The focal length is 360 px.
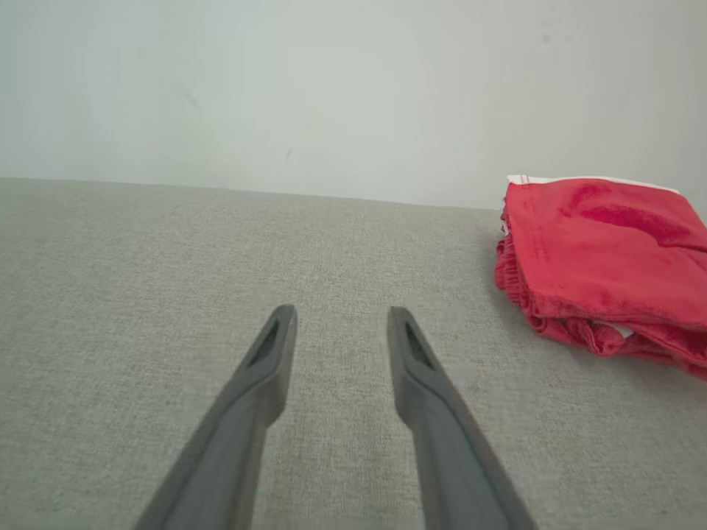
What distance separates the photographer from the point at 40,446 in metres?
0.15

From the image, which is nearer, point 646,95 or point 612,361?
point 612,361

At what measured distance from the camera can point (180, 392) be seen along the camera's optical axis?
17.7cm

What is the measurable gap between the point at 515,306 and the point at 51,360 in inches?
11.20

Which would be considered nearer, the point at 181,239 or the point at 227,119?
the point at 181,239

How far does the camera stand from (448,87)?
0.54 metres

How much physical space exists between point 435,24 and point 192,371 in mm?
532

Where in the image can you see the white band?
[586,179]

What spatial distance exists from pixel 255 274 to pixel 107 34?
1.669ft

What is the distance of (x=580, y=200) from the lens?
26.7 centimetres

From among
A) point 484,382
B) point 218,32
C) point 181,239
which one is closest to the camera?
point 484,382

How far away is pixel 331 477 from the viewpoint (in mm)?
155

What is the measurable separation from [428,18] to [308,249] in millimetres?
405

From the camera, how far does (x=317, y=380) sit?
19.1 cm

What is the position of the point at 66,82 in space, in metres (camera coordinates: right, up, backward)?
(-0.443, 0.283, -0.537)

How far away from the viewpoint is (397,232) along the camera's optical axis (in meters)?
0.34

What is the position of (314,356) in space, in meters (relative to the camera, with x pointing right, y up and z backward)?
(-0.022, -0.051, -0.203)

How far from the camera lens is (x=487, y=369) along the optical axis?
8.27 inches
